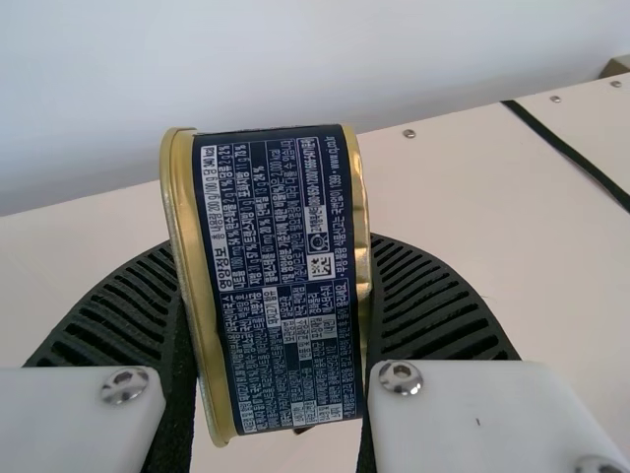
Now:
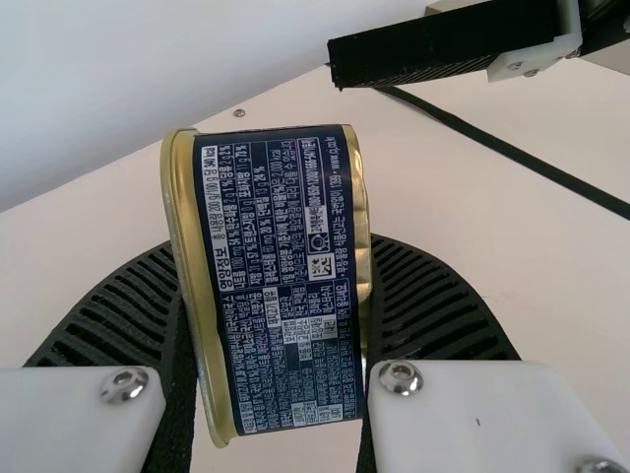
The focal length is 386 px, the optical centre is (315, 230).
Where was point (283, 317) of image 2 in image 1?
moved
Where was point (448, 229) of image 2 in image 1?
[616, 332]
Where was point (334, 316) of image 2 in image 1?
moved
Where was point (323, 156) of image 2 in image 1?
moved
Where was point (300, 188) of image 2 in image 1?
moved
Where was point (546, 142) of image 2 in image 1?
out of view
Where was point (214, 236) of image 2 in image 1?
moved
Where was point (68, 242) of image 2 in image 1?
hidden
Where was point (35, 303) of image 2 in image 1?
hidden
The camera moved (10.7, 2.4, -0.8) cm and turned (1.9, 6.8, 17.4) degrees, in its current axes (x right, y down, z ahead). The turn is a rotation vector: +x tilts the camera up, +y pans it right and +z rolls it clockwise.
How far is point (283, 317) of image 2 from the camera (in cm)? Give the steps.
Match in image 1: it moved, so can't triangulate
Estimated depth ≈ 9.7 cm
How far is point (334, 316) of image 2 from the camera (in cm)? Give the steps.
Match in image 1: it moved, so can't triangulate
Estimated depth ≈ 9.9 cm
